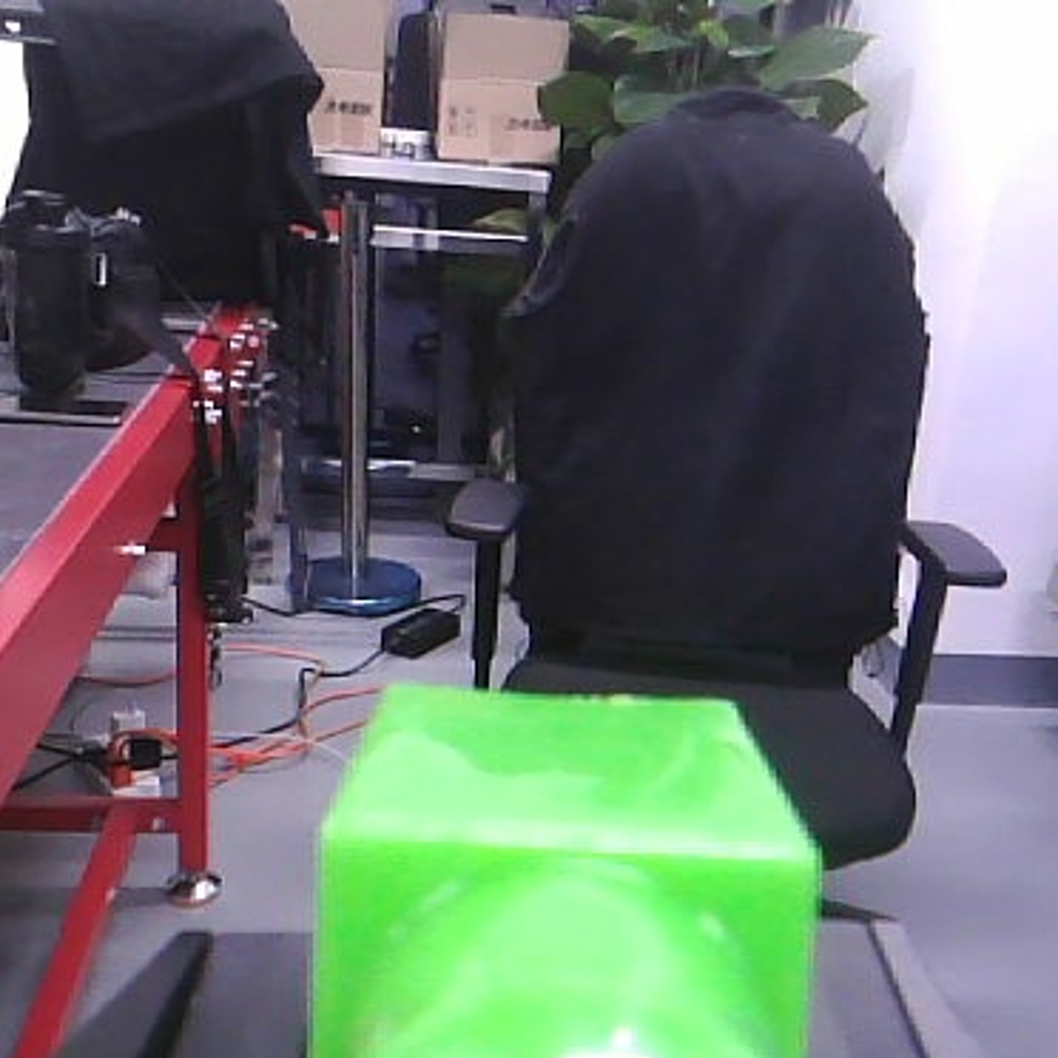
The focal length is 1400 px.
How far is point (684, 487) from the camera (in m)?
1.979
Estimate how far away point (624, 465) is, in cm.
198.2
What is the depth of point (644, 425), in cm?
197.6
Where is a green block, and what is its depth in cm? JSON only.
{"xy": [558, 1053], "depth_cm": 7.6}
